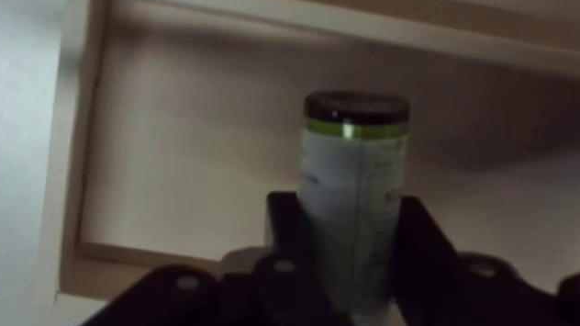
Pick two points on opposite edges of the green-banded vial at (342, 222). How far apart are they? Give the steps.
True span: about 2.0 cm
Endpoints: (311, 220), (396, 227)
Apparent span = sqrt((396 - 311)^2 + (227 - 220)^2) = 85 px
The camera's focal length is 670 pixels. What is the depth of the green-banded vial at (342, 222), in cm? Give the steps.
Distance = focal length * true span / apparent span = 670 * 2.0 / 85 = 15.8 cm
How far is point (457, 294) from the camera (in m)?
0.121
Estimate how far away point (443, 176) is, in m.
0.213
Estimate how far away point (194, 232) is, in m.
0.217
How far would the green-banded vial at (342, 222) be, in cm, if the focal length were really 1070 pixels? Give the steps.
Distance = focal length * true span / apparent span = 1070 * 2.0 / 85 = 25.2 cm
